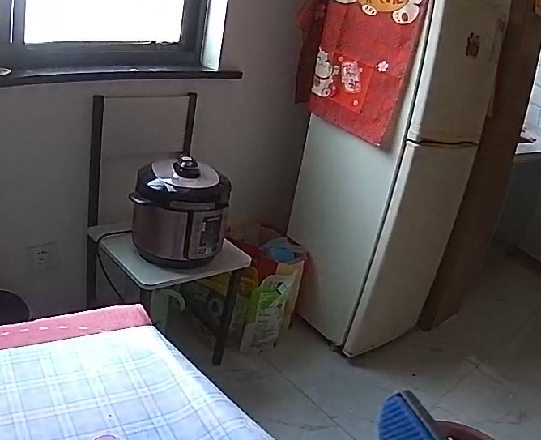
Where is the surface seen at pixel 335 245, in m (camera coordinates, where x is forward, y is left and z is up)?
(1.847, -0.243, -0.093)

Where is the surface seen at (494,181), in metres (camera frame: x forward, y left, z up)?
(2.001, -0.972, 0.180)

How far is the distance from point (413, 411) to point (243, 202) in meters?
1.915

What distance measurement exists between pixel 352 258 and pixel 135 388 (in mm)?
1307

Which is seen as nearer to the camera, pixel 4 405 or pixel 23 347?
pixel 4 405

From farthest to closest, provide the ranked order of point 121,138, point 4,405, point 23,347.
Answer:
1. point 121,138
2. point 23,347
3. point 4,405

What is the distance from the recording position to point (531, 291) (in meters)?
2.809

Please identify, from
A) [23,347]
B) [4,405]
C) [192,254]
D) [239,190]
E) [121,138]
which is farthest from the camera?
[239,190]

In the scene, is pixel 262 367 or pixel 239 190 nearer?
pixel 262 367

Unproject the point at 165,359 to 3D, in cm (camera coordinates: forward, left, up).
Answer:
(62.5, 13.5, -18.2)

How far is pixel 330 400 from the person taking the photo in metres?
1.654

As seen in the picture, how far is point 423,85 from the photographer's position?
146.9 cm

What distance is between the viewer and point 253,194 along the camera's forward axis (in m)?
2.029

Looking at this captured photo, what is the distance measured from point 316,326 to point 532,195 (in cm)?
200.0

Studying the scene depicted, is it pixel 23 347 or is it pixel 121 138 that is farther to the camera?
pixel 121 138

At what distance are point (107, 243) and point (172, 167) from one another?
32.1 centimetres

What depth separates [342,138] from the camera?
174.9cm

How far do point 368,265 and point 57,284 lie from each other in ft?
3.554

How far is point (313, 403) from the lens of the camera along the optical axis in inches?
64.36

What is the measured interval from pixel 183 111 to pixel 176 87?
0.089 metres

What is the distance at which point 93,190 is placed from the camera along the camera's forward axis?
5.015 ft

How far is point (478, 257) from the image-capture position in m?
2.219

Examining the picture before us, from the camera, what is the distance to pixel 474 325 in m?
2.306
